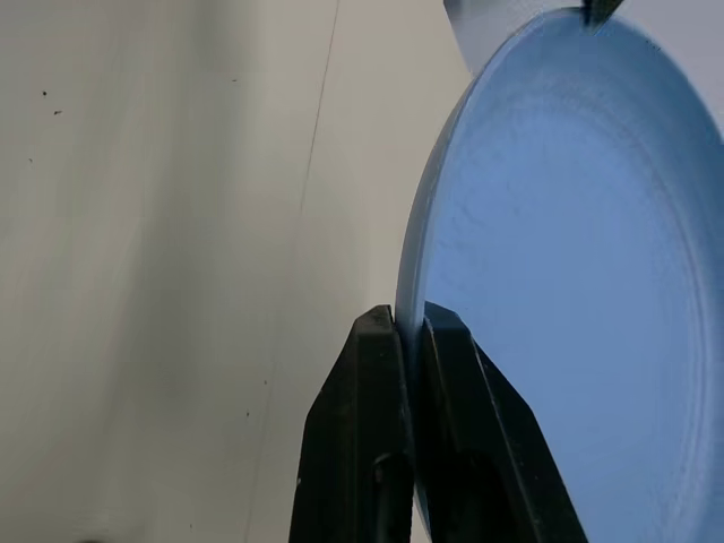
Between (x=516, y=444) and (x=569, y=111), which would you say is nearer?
(x=516, y=444)

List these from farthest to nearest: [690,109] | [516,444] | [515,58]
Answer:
[690,109] > [515,58] > [516,444]

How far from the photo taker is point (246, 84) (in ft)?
0.881

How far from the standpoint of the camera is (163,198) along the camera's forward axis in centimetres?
22.1

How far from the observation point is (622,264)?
0.168 m

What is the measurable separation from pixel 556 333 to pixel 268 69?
0.777ft

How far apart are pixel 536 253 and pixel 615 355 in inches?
2.25

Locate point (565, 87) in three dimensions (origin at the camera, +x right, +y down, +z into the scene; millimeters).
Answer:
(67, -58, 140)

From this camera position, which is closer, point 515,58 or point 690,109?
point 515,58

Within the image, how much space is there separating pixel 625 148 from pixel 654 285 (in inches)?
2.28

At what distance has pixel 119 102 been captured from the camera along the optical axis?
8.11 inches

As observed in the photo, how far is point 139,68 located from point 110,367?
0.144 meters

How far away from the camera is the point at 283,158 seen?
0.289 meters

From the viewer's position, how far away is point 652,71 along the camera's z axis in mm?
149

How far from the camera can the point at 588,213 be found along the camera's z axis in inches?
6.20

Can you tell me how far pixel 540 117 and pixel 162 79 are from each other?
0.621 ft

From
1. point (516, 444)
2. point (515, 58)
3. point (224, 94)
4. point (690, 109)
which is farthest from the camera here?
point (224, 94)

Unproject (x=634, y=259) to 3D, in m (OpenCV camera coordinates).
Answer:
(0.110, -0.004, 0.172)

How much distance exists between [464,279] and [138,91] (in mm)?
189

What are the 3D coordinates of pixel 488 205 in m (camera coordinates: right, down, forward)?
(0.039, -0.019, 0.128)

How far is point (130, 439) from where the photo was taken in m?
0.197

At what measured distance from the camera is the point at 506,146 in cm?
13.2
